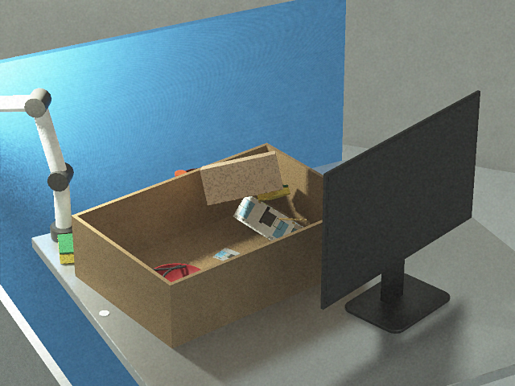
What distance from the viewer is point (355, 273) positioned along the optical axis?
3804 millimetres

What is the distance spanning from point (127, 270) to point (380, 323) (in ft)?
1.959

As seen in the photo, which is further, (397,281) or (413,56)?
(413,56)

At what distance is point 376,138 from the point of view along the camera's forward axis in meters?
6.686

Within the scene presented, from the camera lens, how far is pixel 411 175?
3.844m

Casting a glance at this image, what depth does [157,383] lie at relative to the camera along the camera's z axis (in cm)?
371.8

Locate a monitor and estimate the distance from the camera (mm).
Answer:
(397, 215), 3856 mm

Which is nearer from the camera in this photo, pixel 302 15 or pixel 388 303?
pixel 388 303

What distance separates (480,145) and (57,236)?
8.846ft

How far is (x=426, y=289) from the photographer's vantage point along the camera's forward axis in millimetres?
4031

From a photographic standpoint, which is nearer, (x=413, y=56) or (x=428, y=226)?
(x=428, y=226)

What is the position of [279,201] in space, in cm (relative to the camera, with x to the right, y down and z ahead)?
(5.7, 2.2, 437.0)

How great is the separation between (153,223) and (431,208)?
2.325ft

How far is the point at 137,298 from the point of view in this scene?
3.892 metres

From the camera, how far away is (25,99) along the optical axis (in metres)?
4.085

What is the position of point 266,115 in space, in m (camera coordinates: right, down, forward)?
(0.026, -0.220, 4.777)

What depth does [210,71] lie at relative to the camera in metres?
4.623

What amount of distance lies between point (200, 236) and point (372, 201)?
2.134 ft
